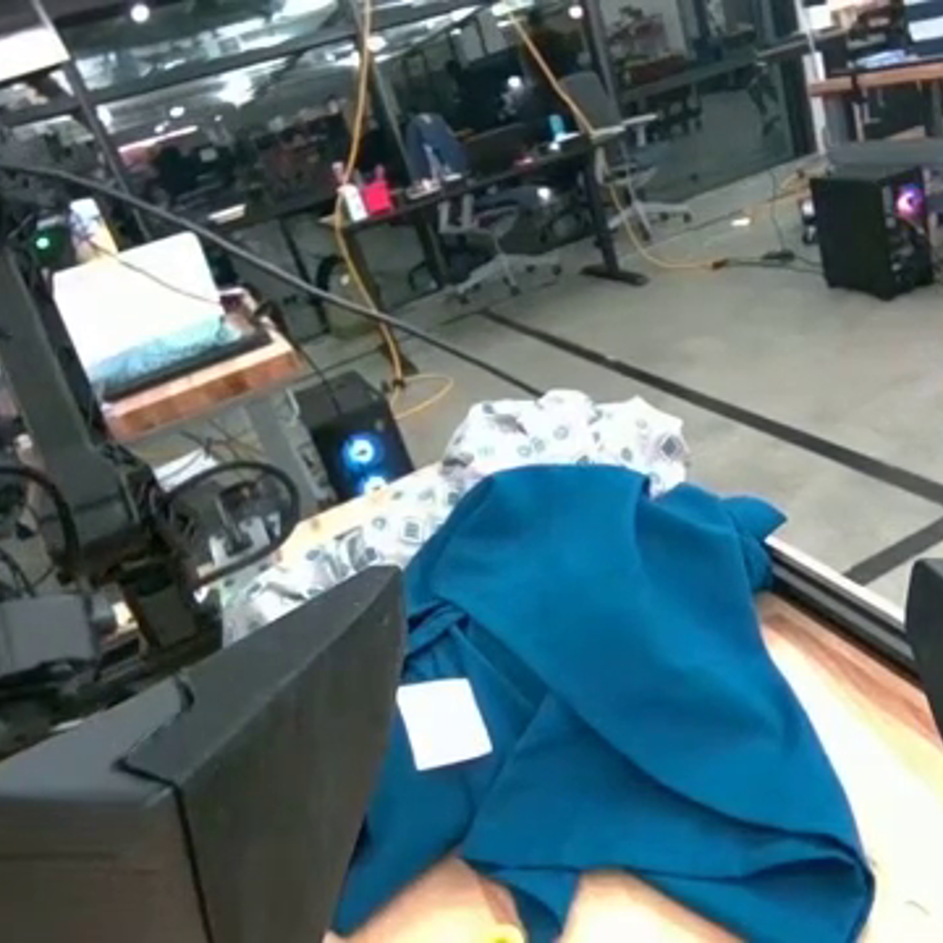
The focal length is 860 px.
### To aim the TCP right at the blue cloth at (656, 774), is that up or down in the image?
down

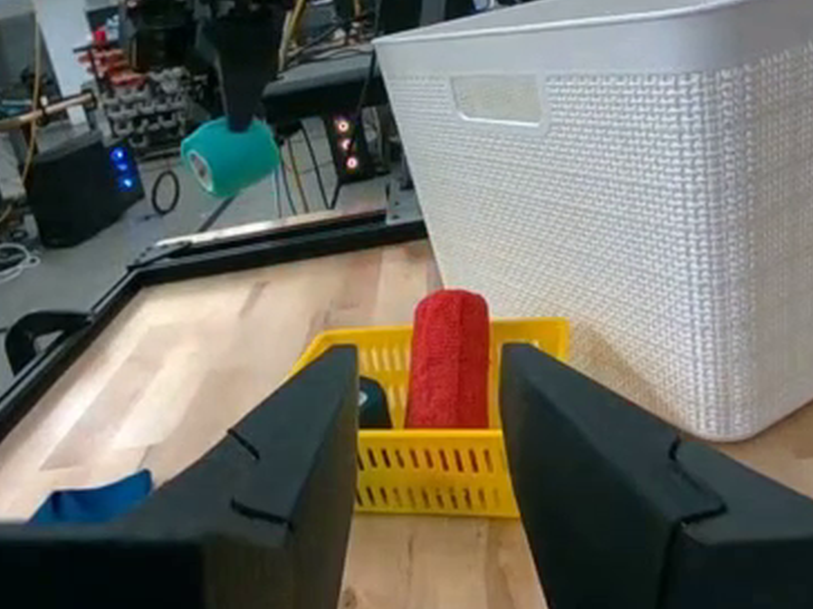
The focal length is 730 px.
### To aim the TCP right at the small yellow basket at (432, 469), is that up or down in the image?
down

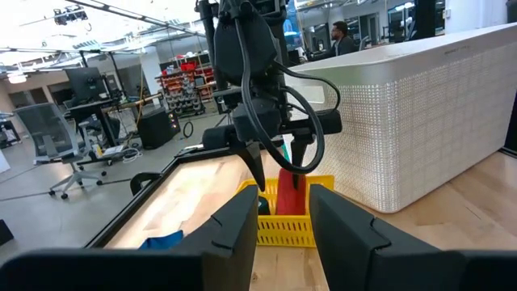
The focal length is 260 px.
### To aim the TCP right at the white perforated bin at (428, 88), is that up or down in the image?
up

